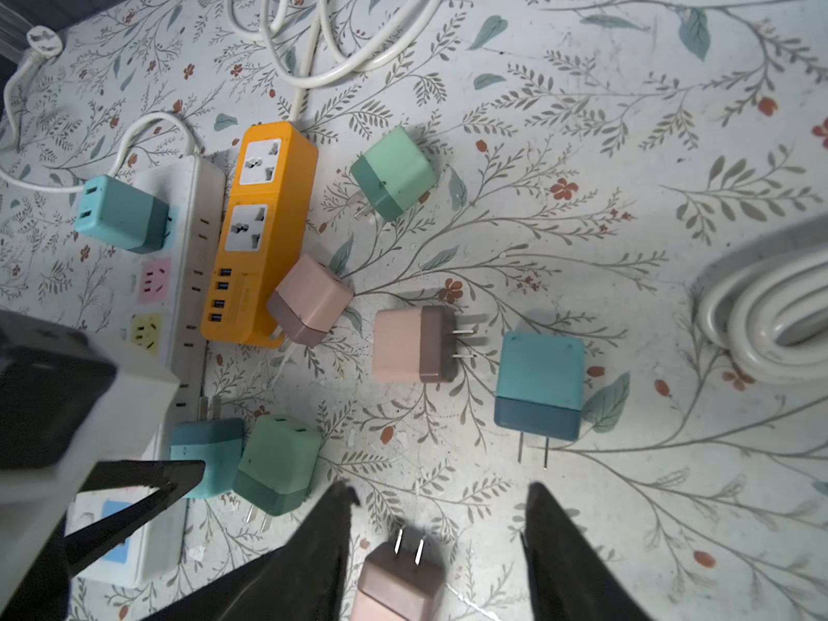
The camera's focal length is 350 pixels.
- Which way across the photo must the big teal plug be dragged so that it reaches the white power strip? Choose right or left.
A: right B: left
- B: left
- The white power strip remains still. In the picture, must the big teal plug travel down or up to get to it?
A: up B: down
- A: up
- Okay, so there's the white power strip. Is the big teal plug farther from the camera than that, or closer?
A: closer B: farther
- A: closer
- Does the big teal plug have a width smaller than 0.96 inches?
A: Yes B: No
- B: No
